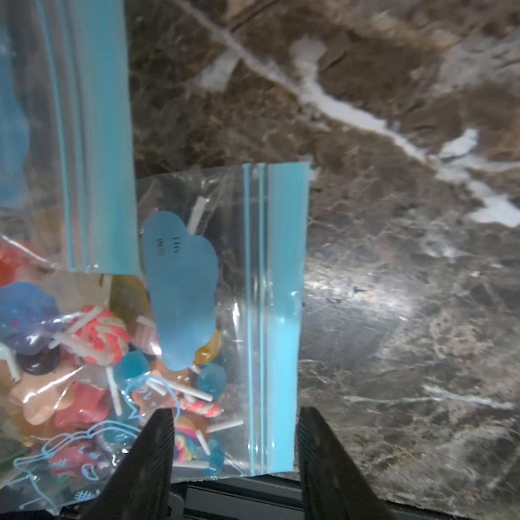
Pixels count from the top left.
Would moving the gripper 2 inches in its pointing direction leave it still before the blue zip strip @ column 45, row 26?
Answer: No.
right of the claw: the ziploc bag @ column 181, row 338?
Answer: No.
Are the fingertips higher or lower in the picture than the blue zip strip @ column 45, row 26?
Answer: Lower.
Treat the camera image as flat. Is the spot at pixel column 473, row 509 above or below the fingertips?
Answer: Below.
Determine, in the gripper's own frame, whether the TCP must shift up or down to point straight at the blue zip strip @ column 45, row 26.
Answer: Up.
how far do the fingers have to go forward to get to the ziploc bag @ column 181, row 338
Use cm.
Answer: ~2.8 centimeters.
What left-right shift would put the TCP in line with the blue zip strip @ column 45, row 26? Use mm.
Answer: Left by 50 millimeters.
